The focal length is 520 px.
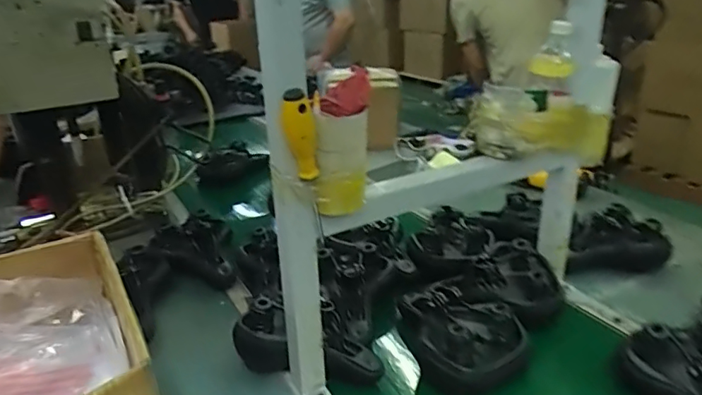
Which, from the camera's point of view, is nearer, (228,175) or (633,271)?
(633,271)

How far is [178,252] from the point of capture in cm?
108.1

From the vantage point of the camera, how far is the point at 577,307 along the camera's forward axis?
96.6 cm

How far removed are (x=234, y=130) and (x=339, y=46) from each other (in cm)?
58.3

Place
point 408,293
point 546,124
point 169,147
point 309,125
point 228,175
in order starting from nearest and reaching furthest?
point 309,125 < point 546,124 < point 408,293 < point 169,147 < point 228,175

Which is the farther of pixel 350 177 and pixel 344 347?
pixel 344 347

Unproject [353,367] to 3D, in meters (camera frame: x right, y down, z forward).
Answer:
(0.004, 0.262, 0.807)

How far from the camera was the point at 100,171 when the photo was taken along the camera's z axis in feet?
4.262

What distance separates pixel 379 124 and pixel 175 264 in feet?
2.696

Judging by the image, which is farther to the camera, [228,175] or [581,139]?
[228,175]

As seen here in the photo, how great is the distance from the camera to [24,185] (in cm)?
134.6

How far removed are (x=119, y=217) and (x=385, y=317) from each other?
65.8 centimetres

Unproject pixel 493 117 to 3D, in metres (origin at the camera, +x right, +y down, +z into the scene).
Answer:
(0.223, -0.126, 0.819)

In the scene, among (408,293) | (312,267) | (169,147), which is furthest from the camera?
(169,147)

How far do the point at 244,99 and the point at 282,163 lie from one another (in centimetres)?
158.2

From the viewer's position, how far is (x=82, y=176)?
4.335 feet

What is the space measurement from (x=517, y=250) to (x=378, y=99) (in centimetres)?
72.7

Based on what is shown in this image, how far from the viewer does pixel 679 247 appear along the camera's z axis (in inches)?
44.33

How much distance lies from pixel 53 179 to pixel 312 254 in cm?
94.1

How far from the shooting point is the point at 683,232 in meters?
1.139

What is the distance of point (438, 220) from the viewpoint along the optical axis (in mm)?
1188

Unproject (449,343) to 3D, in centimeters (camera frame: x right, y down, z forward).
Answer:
(15.0, 22.2, 79.6)

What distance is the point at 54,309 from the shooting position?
799 millimetres
